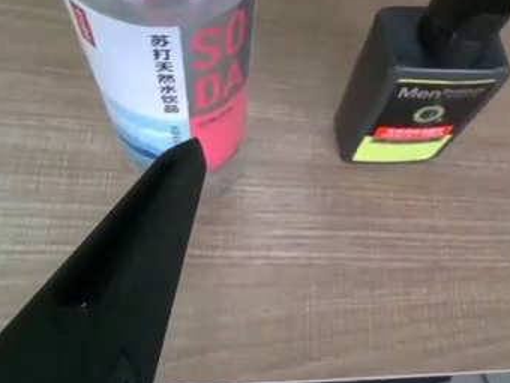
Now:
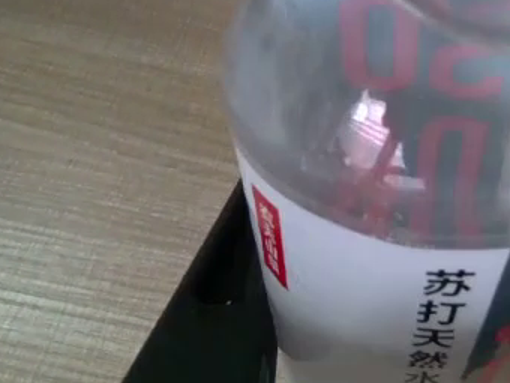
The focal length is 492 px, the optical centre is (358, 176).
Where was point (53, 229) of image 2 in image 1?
out of view
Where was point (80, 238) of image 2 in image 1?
out of view
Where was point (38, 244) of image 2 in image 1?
out of view
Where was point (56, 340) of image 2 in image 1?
out of view
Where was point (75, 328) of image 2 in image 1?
out of view
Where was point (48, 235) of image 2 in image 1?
out of view
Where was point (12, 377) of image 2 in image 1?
out of view
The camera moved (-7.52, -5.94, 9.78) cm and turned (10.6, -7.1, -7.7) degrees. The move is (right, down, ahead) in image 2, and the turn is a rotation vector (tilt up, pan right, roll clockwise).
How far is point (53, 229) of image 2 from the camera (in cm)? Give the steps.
In image 1: out of view, so can't triangulate
Depth: about 19.4 cm
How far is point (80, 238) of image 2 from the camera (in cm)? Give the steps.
In image 1: out of view, so can't triangulate
Depth: about 19.5 cm
